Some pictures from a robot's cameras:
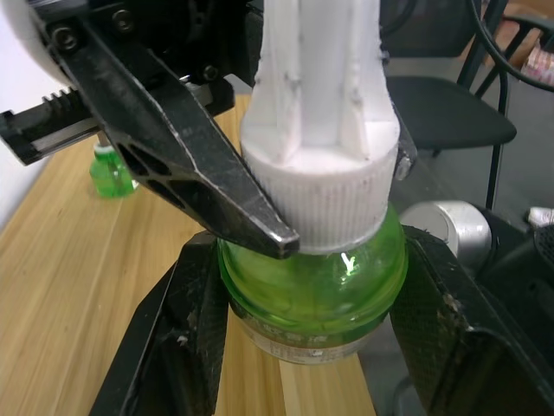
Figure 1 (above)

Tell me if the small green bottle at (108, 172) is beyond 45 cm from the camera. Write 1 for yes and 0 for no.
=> 0
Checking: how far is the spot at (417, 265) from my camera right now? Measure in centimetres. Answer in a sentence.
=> The spot at (417, 265) is at a depth of 7.0 cm.
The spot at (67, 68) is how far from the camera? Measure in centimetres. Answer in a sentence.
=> The estimated depth of the spot at (67, 68) from the camera is 7.2 cm.
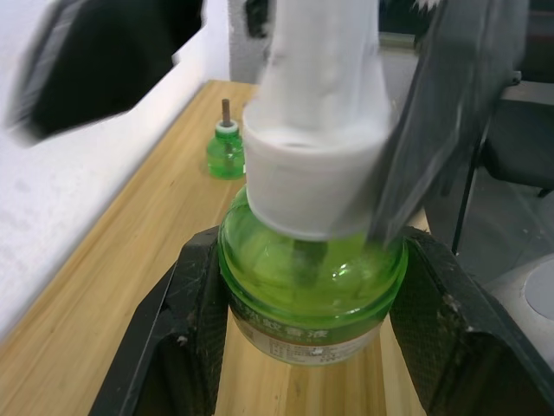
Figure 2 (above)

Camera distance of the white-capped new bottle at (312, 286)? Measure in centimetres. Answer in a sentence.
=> The distance between the lens and the white-capped new bottle at (312, 286) is 6.5 cm.
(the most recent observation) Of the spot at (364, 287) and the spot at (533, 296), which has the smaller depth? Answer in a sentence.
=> When the spot at (364, 287) and the spot at (533, 296) are compared by distance to the camera, the closer is the spot at (364, 287).
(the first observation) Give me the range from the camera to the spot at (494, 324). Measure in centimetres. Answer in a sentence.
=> The picture puts the spot at (494, 324) at a depth of 5.7 cm.
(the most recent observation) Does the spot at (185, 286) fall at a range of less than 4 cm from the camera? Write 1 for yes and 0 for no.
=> 0
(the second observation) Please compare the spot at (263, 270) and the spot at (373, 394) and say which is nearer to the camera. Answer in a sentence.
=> Between the spot at (263, 270) and the spot at (373, 394), the one more in the foreground is the spot at (263, 270).
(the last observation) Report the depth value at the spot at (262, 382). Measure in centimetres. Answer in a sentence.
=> The depth at the spot at (262, 382) is 19.5 cm.
